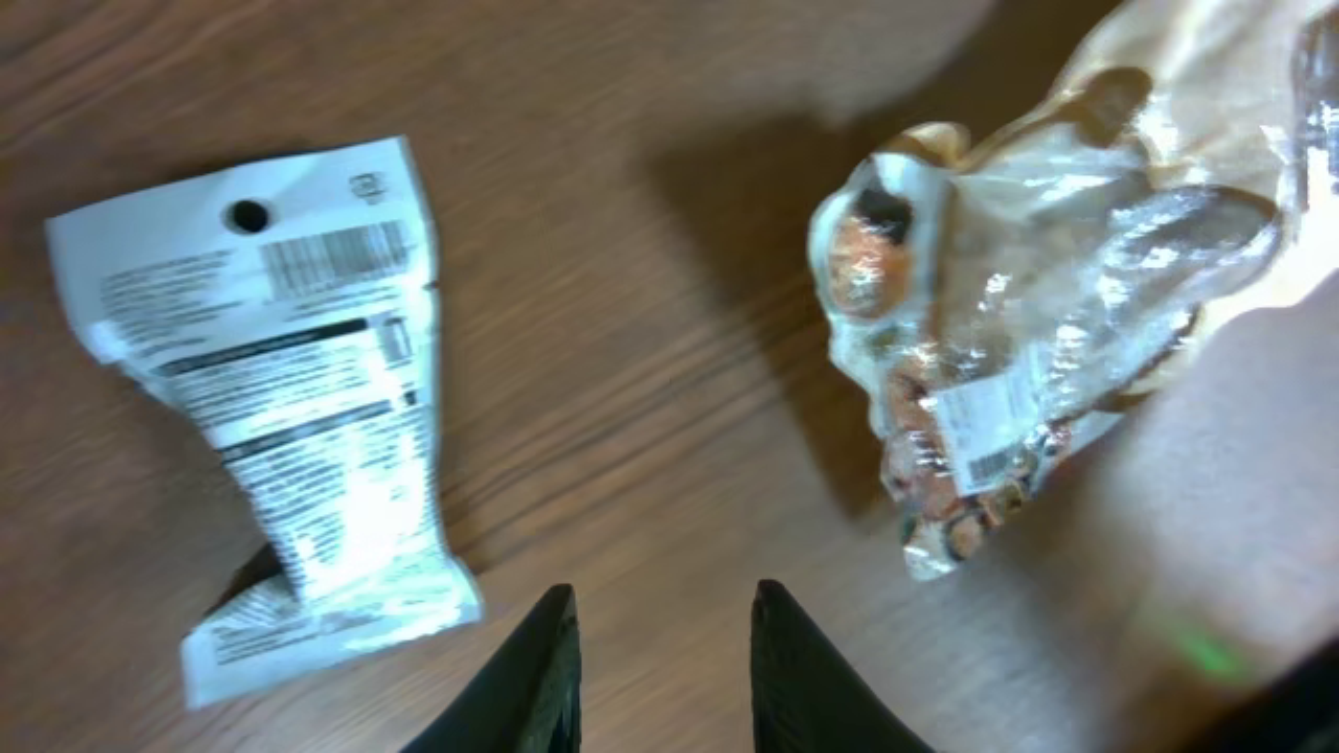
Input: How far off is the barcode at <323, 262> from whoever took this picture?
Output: 16.5 centimetres
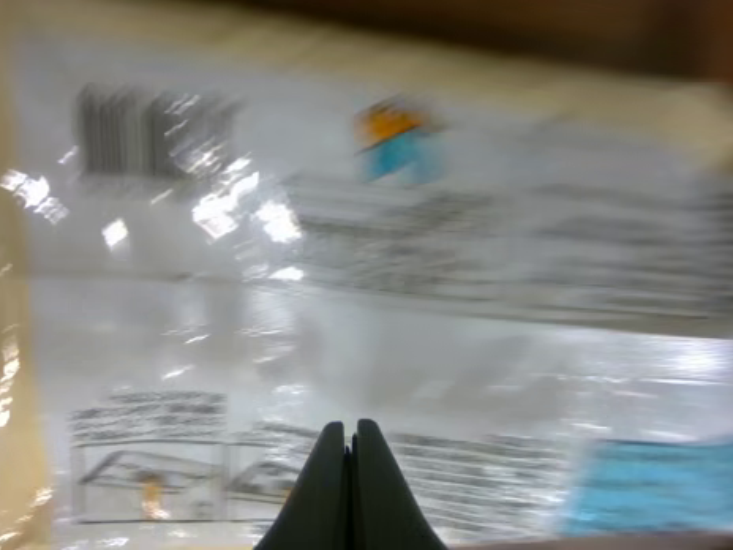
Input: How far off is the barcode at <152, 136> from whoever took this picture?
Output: 11.6 centimetres
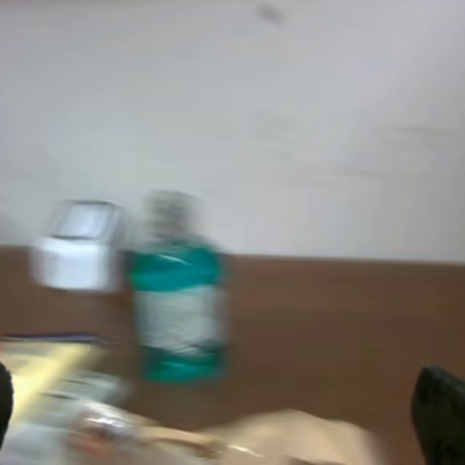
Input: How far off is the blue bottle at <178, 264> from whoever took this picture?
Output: 34.8 centimetres
